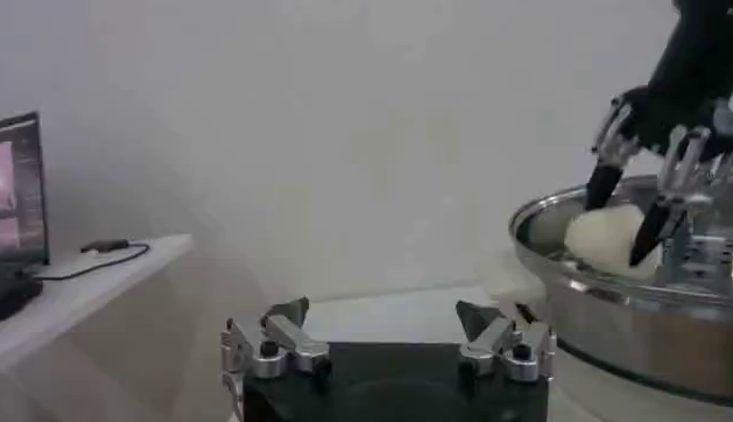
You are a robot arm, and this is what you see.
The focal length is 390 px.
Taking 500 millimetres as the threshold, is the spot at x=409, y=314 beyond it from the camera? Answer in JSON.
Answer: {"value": true}
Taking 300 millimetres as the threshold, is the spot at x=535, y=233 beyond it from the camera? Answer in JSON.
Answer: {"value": true}
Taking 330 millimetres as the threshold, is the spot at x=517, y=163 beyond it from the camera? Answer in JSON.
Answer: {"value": true}
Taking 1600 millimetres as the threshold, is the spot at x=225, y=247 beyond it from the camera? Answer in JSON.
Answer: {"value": false}
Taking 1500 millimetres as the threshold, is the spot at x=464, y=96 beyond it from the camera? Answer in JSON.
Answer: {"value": false}
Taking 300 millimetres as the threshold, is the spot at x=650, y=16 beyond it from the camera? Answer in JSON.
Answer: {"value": true}
